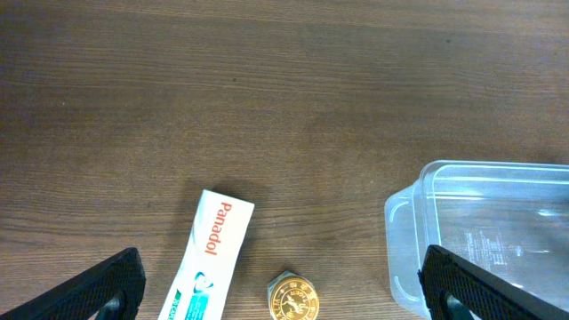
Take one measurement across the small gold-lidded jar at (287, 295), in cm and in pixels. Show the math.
Actual size ≈ 3.9 cm
Edge pixels: (268, 295), (316, 295)
Apparent size = 316 - 268 = 48 px
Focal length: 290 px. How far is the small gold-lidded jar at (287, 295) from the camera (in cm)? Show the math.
Distance = focal length · actual size / apparent size = 290 · 3.9 / 48 = 23.6 cm
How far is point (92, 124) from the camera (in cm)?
30.8
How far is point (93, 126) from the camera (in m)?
0.307
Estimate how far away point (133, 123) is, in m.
0.313
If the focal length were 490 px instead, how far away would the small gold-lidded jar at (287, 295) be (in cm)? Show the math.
Distance = focal length · actual size / apparent size = 490 · 3.9 / 48 = 39.8 cm
